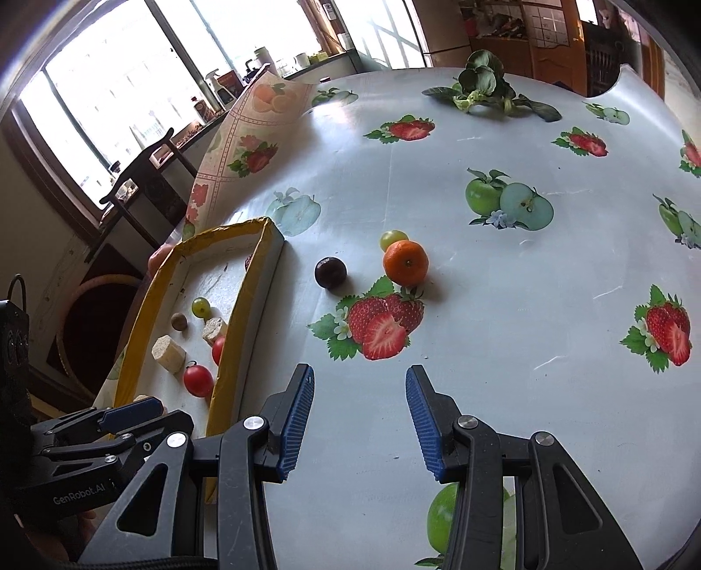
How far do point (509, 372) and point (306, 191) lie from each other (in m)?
0.30

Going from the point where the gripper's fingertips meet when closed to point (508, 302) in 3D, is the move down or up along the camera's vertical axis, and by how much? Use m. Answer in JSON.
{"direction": "up", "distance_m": 0.036}

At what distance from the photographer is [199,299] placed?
0.913 feet

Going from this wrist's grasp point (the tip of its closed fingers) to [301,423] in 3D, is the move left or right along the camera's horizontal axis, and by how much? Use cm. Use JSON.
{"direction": "left", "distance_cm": 2.1}

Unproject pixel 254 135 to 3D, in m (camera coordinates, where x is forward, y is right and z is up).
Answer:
(0.398, -0.188, 0.304)

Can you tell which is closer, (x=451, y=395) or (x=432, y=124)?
(x=451, y=395)

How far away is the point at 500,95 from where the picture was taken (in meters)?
0.27

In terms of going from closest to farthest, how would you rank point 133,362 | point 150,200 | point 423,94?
point 133,362, point 423,94, point 150,200

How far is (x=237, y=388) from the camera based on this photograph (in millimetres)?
204

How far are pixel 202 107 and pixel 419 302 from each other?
1423 mm

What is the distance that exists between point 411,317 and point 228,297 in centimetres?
20.9

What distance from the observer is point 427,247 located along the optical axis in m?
0.23

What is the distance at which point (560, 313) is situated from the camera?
15.7 cm

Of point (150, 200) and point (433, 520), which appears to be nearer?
point (433, 520)

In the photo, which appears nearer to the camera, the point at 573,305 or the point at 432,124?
the point at 573,305

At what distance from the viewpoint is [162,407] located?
164 mm

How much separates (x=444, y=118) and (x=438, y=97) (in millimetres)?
69

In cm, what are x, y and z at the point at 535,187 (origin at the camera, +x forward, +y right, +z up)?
(21.6, 18.4, 11.9)

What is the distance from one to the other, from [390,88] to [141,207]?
3.828 ft

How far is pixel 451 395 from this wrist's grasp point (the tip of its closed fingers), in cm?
7.2

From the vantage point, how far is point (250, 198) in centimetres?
36.9

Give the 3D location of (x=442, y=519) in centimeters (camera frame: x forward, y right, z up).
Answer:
(11.3, 4.9, -12.6)

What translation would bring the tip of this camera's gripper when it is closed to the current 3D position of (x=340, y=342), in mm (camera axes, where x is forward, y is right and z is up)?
(83, -14, 5)

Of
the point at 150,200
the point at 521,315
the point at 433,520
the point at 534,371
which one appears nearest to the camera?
the point at 433,520

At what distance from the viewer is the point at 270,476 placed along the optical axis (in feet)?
0.21

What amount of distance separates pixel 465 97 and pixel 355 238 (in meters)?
0.30

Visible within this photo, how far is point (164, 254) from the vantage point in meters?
0.33
